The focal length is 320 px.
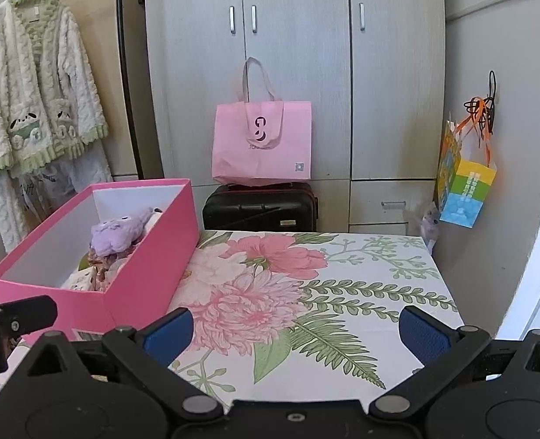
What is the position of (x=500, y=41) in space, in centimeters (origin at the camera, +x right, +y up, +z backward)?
(57.8, 47.3, -59.4)

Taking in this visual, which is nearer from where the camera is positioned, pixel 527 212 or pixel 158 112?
pixel 527 212

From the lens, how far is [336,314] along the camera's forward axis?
374 millimetres

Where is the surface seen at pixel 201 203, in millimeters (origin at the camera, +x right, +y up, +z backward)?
(-263, 61, -1241)

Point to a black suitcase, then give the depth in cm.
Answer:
(262, 208), 99.2 cm

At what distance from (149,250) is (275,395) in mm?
209

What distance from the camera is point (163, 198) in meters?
0.520

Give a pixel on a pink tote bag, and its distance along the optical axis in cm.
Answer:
[262,142], 100.4 cm

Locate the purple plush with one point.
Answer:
[117,230]

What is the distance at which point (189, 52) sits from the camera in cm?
99.3

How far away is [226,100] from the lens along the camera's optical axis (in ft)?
3.486

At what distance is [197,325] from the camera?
1.216ft

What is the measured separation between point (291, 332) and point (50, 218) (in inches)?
15.27

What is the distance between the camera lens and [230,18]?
0.933m

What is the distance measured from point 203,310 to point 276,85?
854 millimetres

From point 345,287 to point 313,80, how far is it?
2.670 feet

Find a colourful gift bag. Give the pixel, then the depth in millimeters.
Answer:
[465, 184], 705 millimeters

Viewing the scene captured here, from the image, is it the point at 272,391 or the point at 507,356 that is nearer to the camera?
the point at 507,356

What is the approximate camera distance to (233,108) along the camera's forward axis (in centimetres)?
102.0

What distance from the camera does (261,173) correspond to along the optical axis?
1.008 meters

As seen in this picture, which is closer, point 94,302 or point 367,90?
point 94,302
